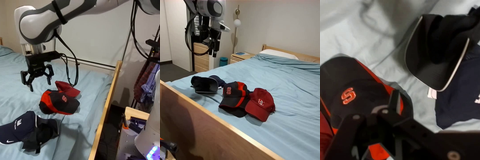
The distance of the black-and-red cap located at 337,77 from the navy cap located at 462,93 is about 290 millimeters.
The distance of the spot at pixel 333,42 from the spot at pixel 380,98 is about 206 millimeters.
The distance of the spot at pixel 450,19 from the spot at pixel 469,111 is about 213 millimeters.
